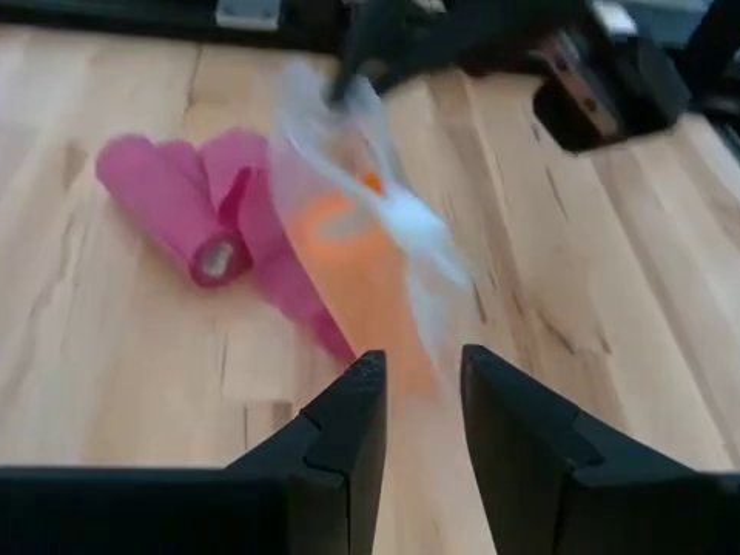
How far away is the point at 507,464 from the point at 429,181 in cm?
29.2

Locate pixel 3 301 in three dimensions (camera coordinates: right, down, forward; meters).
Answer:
(-0.187, 0.012, 0.258)

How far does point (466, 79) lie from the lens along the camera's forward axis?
1.461ft

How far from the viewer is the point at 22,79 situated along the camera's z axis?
14.66 inches

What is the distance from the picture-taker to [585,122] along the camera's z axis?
211 millimetres

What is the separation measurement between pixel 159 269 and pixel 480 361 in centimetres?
23.4

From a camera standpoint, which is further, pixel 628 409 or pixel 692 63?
pixel 692 63

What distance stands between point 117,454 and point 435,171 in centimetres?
26.1

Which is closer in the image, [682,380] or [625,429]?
[625,429]

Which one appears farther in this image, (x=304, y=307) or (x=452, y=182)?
(x=452, y=182)

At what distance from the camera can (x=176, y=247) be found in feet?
0.84

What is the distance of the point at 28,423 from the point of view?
22.2cm

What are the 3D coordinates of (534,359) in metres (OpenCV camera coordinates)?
(0.090, 0.045, 0.271)

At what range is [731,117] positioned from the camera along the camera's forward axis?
0.46 meters

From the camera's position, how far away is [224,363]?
9.85 inches

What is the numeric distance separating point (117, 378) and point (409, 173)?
0.734 feet

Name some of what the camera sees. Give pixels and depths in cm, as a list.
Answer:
- roll (170, 210): 26.3 cm

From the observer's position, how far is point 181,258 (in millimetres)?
255
